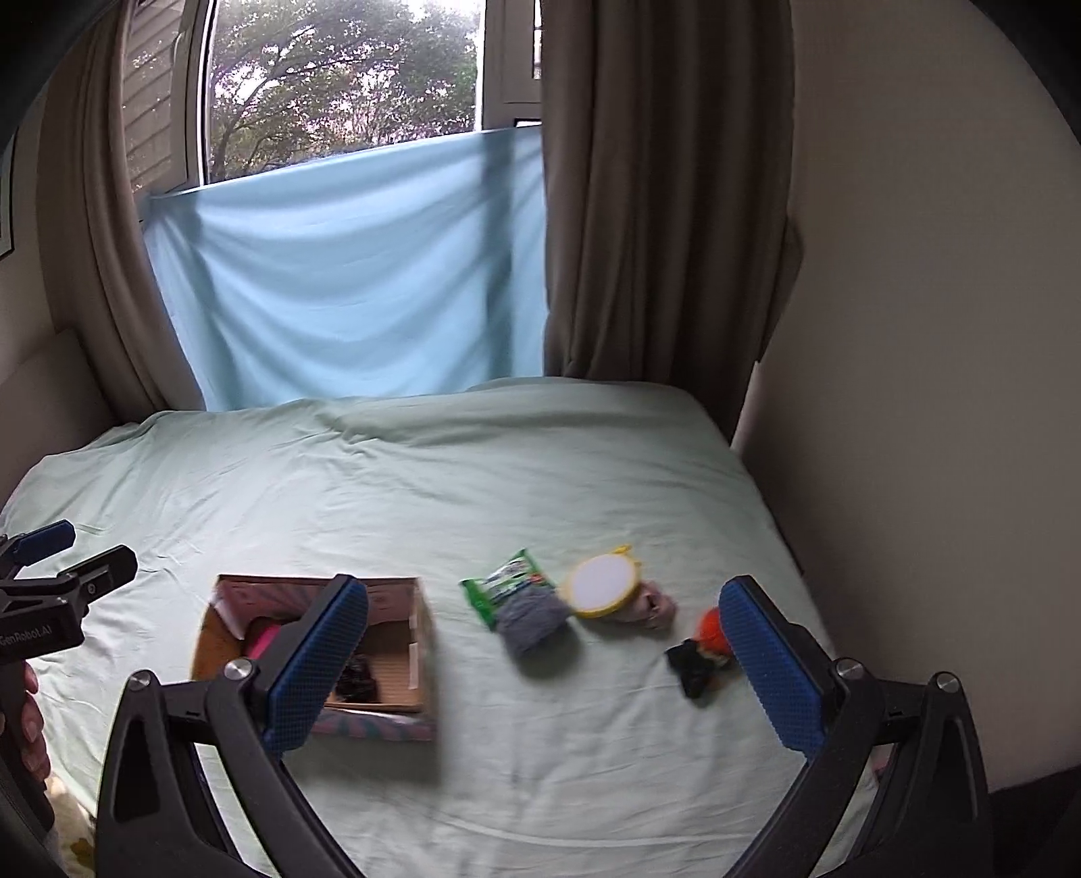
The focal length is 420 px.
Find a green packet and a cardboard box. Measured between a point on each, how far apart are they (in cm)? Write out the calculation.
Green packet: pixel (486, 592), depth ≈ 52.5 cm
Cardboard box: pixel (396, 641), depth ≈ 48.5 cm
Offset across the image ≈ 13.5 cm
Depth offset = 52.5 - 48.5 = 4.0 cm
Distance = sqrt(offset across the image^2 + depth offset^2) = sqrt(13.5^2 + 4.0^2) = 14.1 cm
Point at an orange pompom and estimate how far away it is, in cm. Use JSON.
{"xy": [711, 638], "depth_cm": 45.4}
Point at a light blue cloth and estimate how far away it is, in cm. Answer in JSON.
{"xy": [392, 269], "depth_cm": 93.4}
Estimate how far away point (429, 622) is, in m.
0.471
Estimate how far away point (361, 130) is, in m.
0.712
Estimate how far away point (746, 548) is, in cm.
60.4
